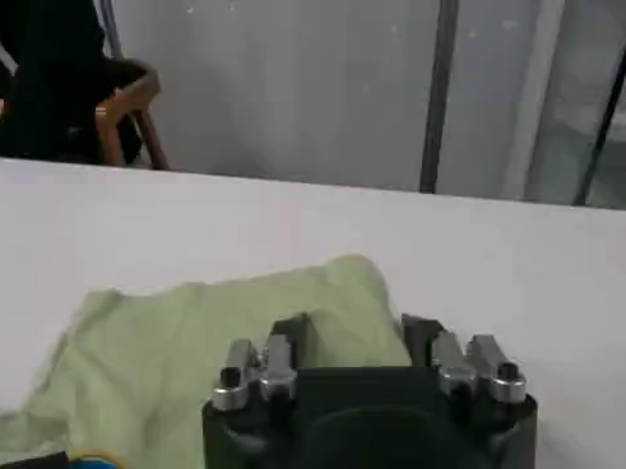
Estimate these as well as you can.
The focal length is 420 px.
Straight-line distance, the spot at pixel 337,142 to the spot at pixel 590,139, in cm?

105.8 cm

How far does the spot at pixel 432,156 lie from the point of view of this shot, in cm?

165.1 cm

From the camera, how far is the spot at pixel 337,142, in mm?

1740 mm

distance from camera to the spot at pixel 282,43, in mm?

1588 mm

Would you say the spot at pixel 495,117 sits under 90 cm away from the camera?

No

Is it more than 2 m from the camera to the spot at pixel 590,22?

No

